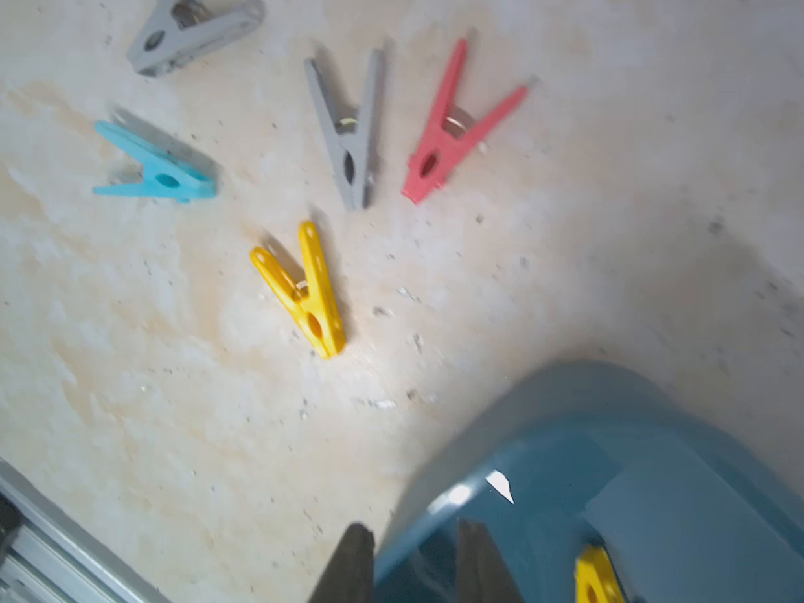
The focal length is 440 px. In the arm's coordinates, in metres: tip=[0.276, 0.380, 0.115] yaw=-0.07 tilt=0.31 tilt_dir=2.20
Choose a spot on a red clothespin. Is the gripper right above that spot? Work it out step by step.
Red clothespin: at (441, 152)
Going straight down, the gripper lands at: (466, 348)
Offset right in the picture ~ -0.011 m
Offset up in the picture ~ 0.077 m
Picture right, in the arm's axes = (cos(yaw), sin(yaw)) = (cos(-0.07), sin(-0.07)) = (0.998, -0.070)
Picture up, in the arm's axes = (-sin(yaw), cos(yaw)) = (0.070, 0.998)
Move = offset right * picture right + offset up * picture up = -0.011 * (0.998, -0.070) + 0.077 * (0.070, 0.998) = (-0.006, 0.078) m
Goal = tip + move = (0.276, 0.380) + (-0.006, 0.078) = (0.270, 0.458) m
Distance to move = sqrt((-0.006)**2 + 0.078**2) = 0.078 m
Lined up (within 0.02 m)? 0.078 >= 0.02, so no
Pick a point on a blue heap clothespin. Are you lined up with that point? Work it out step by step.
Blue heap clothespin: at (169, 179)
Going straight down, the gripper lands at: (466, 348)
Offset right in the picture ~ -0.134 m
Offset up in the picture ~ 0.066 m
Picture right, in the arm's axes = (cos(yaw), sin(yaw)) = (cos(-0.07), sin(-0.07)) = (0.998, -0.070)
Picture up, in the arm's axes = (-sin(yaw), cos(yaw)) = (0.070, 0.998)
Move = offset right * picture right + offset up * picture up = -0.134 * (0.998, -0.070) + 0.066 * (0.070, 0.998) = (-0.129, 0.075) m
Goal = tip + move = (0.276, 0.380) + (-0.129, 0.075) = (0.147, 0.455) m
Distance to move = sqrt((-0.129)**2 + 0.075**2) = 0.149 m
Lined up (within 0.02 m)? 0.149 >= 0.02, so no
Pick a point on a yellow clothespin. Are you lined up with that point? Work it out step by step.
Yellow clothespin: at (307, 298)
Going straight down, the gripper lands at: (466, 348)
Offset right in the picture ~ -0.069 m
Offset up in the picture ~ 0.020 m
Picture right, in the arm's axes = (cos(yaw), sin(yaw)) = (cos(-0.07), sin(-0.07)) = (0.998, -0.070)
Picture up, in the arm's axes = (-sin(yaw), cos(yaw)) = (0.070, 0.998)
Move = offset right * picture right + offset up * picture up = -0.069 * (0.998, -0.070) + 0.020 * (0.070, 0.998) = (-0.067, 0.025) m
Goal = tip + move = (0.276, 0.380) + (-0.067, 0.025) = (0.209, 0.405) m
Distance to move = sqrt((-0.067)**2 + 0.025**2) = 0.072 m
Lined up (within 0.02 m)? 0.072 >= 0.02, so no
